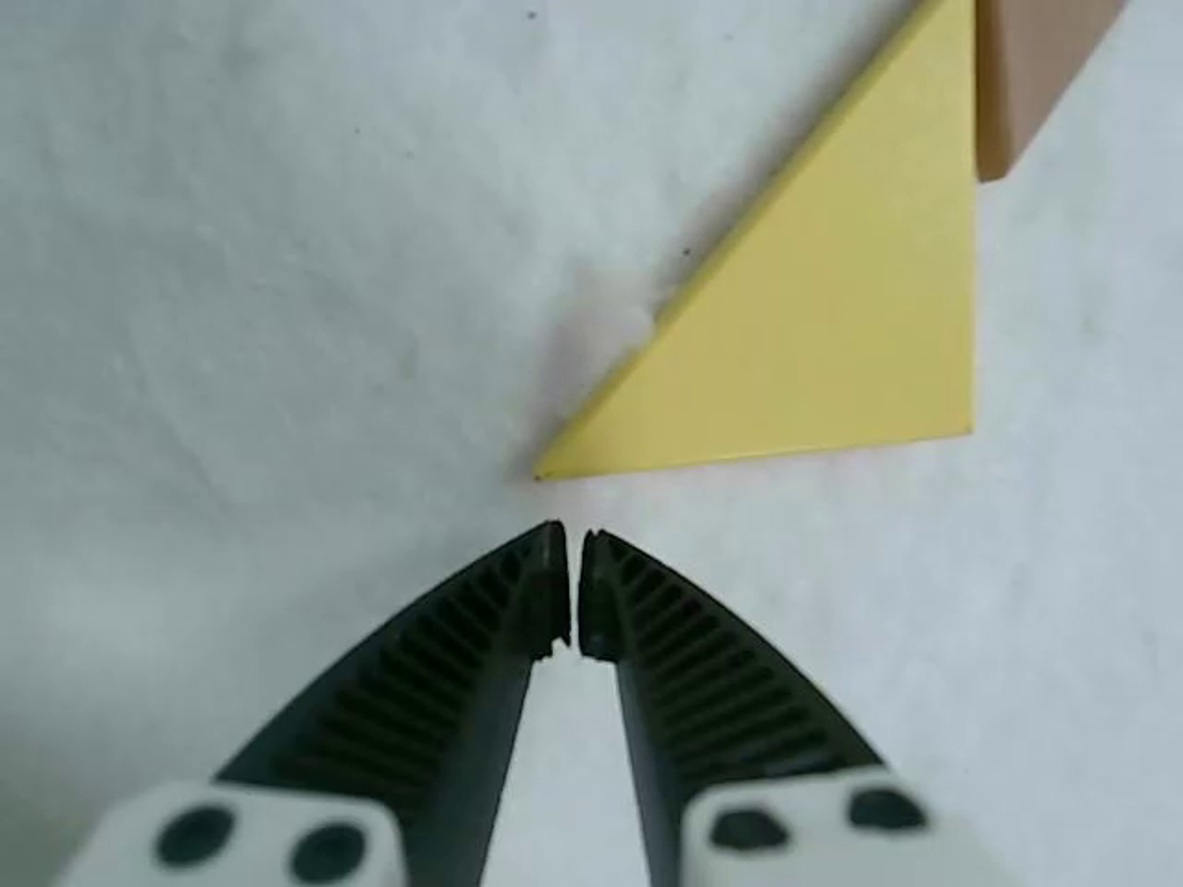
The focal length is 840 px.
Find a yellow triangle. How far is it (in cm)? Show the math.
Location: (832, 335)
Edges: (739, 226), (973, 422)
Size in pixels = sqrt((973 - 739)^2 + (422 - 226)^2) = 305 px
Real size: about 5.2 cm
Depth = focal length * real size / size in pixels = 840 * 5.2 / 305 = 14.3 cm
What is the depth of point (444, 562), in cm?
13.8
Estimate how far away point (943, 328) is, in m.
0.138
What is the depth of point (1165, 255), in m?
0.151
